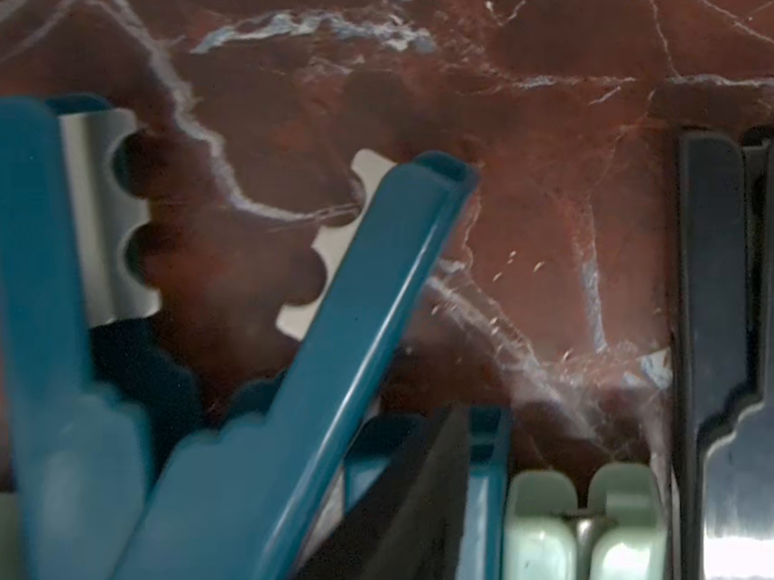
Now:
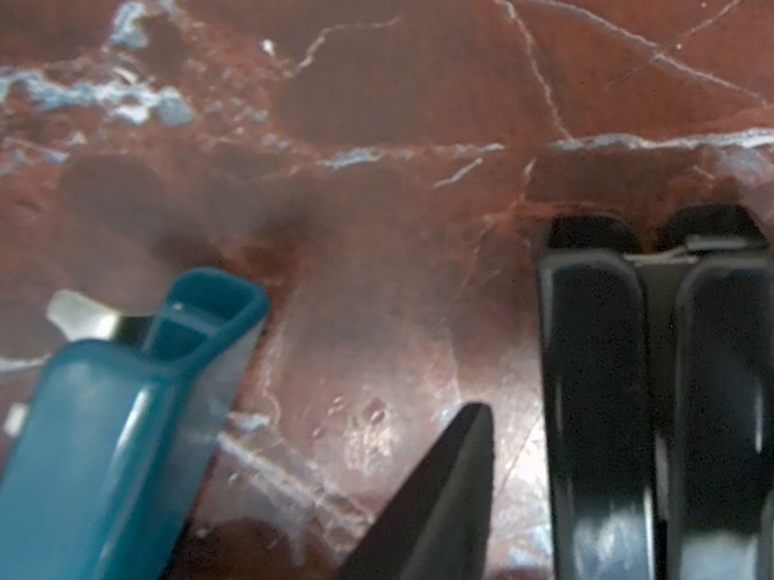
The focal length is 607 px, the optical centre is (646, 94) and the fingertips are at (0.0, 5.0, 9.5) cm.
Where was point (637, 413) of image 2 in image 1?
[737, 242]
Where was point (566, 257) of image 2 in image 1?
[696, 133]
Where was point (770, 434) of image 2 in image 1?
out of view
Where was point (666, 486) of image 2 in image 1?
[755, 293]
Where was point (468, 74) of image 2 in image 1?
[615, 30]
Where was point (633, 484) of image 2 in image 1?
[734, 289]
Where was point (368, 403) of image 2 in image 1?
[534, 257]
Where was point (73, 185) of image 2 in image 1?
[352, 91]
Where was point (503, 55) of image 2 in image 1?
[638, 18]
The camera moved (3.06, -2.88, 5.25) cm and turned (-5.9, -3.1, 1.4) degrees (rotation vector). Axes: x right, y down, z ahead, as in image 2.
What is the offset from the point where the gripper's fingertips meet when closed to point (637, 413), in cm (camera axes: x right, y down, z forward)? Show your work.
Same point in image 1: (737, 242)
Lens distortion: small
With the camera's turn undone = (737, 242) rotated by (5.9, 3.1, -1.4) degrees = (772, 176)
Disparity in y = 176 - 413 = -237 px
Pixels from centre = 176 - 94 = 82 px
Depth = (focal length * move down - pixels from centre * move ahead) / disparity = (607 * (-2.88) - 82 * 5.25) / (-237) = (-1748.16 - 430.5) / (-237) = -2178.66 / (-237) = 9.2 cm
Right of the camera ~ -0.1 cm
Down from the camera ~ 4.5 cm
From the fingertips = (right, down, depth) - fingertips = (-0.1, 4.5, 9.2) - (0.0, 5.0, 9.5) = (-0.1, -0.5, -0.3) cm
Between the fingers? yes
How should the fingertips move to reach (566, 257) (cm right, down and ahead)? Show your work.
Same point in image 1: (696, 133)
Lens distortion: small
With the camera's turn undone = (696, 133) rotated by (5.9, 3.1, -1.4) degrees = (729, 69)
Disparity in y = 69 - 257 = -188 px
Pixels from centre = 69 - 94 = -25 px
Depth = (focal length * move down - pixels from centre * move ahead) / disparity = (607 * (-2.88) - (-25) * 5.25) / (-188) = (-1748.16 - (-131.25)) / (-188) = -1616.91 / (-188) = 8.6 cm
Right of the camera = (x - centre x) * depth / focal length = (566 - 646) * 8.6 / 607 = -1.1 cm
Down from the camera = (y - centre y) * depth / focal length = (257 - 94) * 8.6 / 607 = 2.3 cm
From the fingertips = (right, down, depth) - fingertips = (-1.1, 2.3, 8.6) - (0.0, 5.0, 9.5) = (-1.1, -2.7, -0.9) cm
Between the fingers? no
